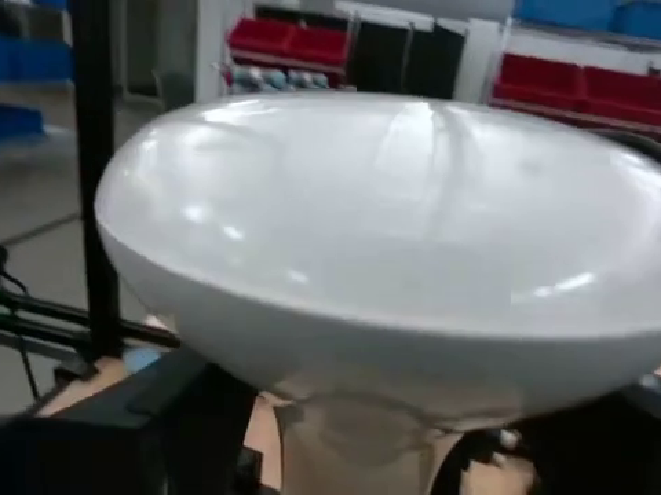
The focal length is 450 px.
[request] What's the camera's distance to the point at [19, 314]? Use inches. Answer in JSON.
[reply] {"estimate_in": 28.5}
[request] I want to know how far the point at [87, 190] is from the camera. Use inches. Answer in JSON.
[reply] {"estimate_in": 22.1}
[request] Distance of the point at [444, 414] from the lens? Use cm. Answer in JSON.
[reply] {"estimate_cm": 6.0}
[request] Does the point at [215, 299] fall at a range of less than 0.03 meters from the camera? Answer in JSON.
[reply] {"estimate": false}
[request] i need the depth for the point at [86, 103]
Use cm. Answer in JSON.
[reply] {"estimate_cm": 52.1}
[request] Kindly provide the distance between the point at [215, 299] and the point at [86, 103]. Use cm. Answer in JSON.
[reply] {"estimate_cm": 56.5}
